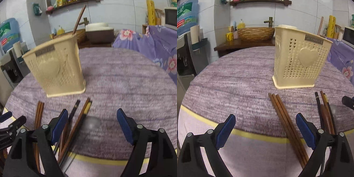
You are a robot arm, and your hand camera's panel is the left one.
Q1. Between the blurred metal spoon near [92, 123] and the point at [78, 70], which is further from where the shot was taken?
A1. In terms of distance to the camera, between the point at [78, 70] and the blurred metal spoon near [92, 123] the larger belongs to the point at [78, 70].

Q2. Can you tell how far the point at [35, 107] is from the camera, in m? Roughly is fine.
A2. The z-distance from the camera to the point at [35, 107] is 0.23 metres.

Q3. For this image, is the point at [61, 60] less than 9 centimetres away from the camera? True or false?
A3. false

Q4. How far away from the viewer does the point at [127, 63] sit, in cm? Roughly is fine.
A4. The camera sees the point at [127, 63] at a depth of 32 centimetres.

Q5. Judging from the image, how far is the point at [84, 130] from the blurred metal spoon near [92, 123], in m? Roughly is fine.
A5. The segment joining the point at [84, 130] and the blurred metal spoon near [92, 123] has a length of 0.02 metres.

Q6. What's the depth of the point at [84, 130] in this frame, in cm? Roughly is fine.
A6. The point at [84, 130] lies at roughly 16 centimetres from the camera.

